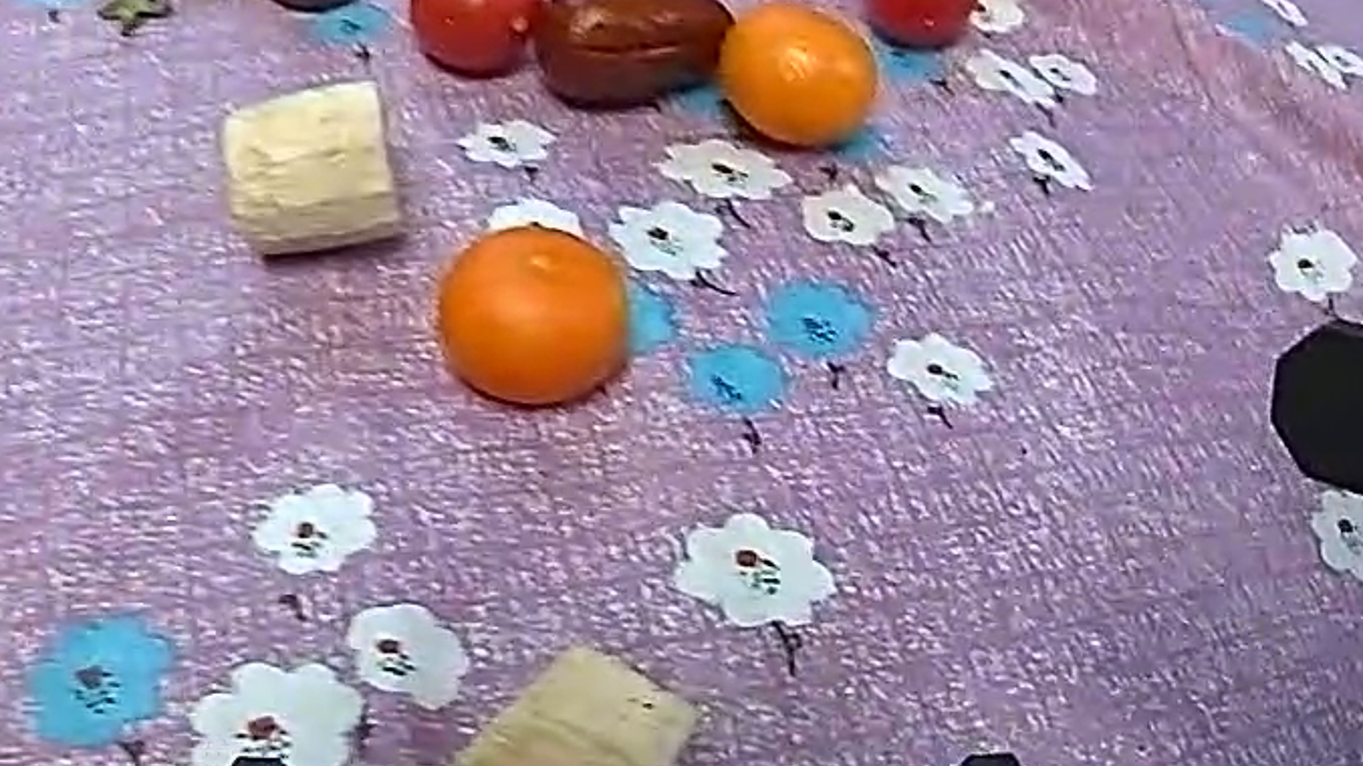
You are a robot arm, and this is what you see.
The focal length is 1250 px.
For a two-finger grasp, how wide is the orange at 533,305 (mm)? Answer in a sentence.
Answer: The real width of the orange at 533,305 is roughly 33 mm.
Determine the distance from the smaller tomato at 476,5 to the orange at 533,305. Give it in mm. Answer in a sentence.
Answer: The Euclidean distance from the smaller tomato at 476,5 to the orange at 533,305 measures 98 mm.
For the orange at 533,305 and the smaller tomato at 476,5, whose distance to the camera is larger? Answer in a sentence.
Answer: Checking the orange at 533,305 against the smaller tomato at 476,5, the farther from the camera turns out to be the smaller tomato.
